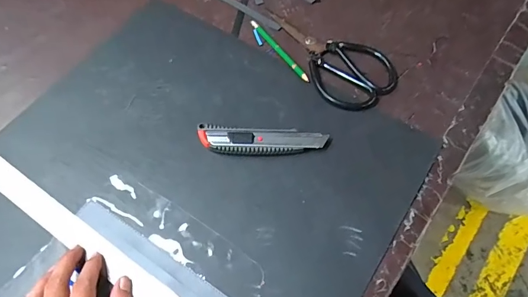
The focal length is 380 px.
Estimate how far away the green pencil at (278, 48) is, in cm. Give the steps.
Edge pixels: (250, 21), (308, 79)
Actual span across the line of sight ≈ 11.7 cm
Span in the image = √((308 − 250)² + (79 − 21)²) = 82 px
Distance = focal length × actual span / span in the image = 380 × 11.7 / 82 = 54.2 cm
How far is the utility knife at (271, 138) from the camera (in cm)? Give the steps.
Edge pixels: (198, 138), (326, 145)
Actual span across the line of sight ≈ 15.6 cm
Span in the image = √((326 − 198)² + (145 − 138)²) = 128 px
Distance = focal length × actual span / span in the image = 380 × 15.6 / 128 = 46.3 cm
